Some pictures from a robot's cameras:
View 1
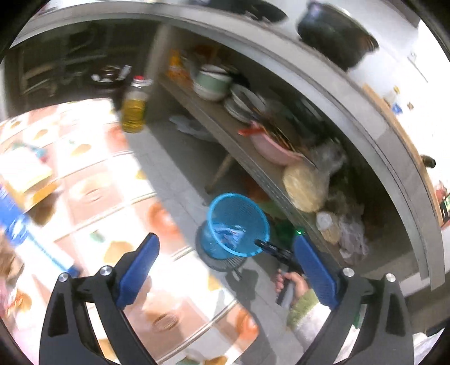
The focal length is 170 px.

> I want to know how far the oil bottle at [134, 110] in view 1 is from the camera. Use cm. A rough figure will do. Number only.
80
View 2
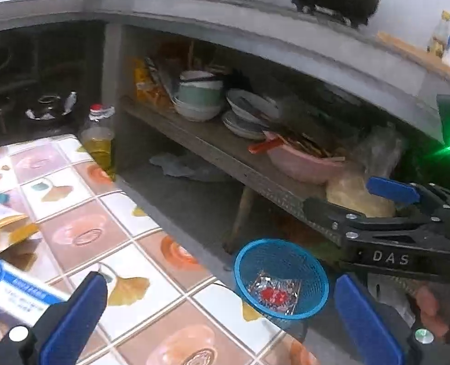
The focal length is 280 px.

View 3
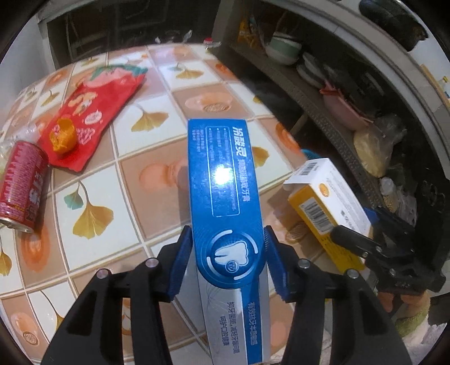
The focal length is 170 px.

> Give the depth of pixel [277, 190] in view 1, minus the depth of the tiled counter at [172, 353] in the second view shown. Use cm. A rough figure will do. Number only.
36
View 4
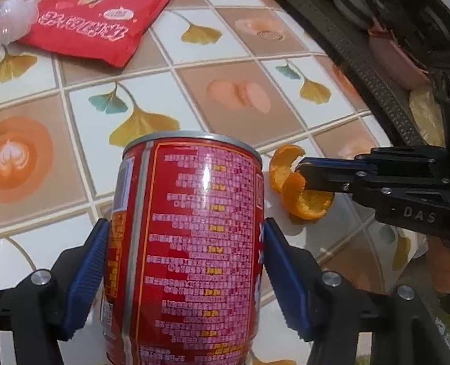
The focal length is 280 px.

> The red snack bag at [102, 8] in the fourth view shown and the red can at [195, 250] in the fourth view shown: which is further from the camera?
red snack bag
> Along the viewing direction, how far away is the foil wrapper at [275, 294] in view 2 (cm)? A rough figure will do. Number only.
73
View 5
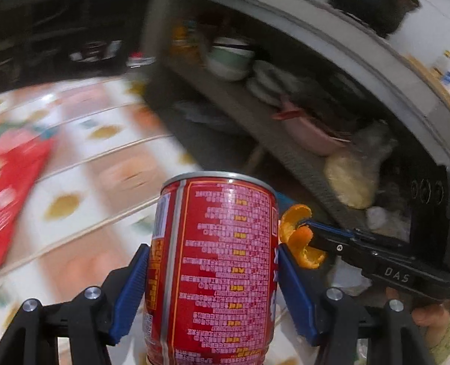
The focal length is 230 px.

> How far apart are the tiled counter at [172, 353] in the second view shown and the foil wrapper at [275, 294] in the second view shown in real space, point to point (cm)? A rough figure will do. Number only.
57
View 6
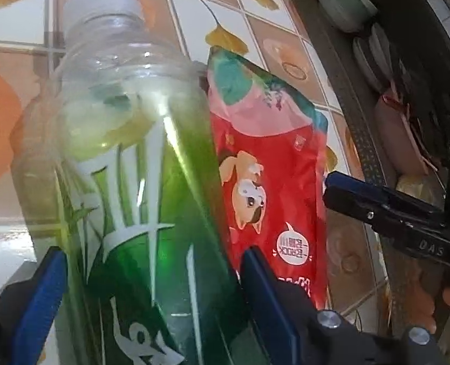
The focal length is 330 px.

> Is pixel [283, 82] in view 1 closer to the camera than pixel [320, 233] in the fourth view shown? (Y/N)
N
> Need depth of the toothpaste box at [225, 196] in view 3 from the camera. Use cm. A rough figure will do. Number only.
11
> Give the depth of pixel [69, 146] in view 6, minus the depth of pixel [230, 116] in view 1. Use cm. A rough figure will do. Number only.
-61
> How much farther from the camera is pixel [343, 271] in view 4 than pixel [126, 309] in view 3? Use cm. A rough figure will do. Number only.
9
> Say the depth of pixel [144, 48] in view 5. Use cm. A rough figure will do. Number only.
88
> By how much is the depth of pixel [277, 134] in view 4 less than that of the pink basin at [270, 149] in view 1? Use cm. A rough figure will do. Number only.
34
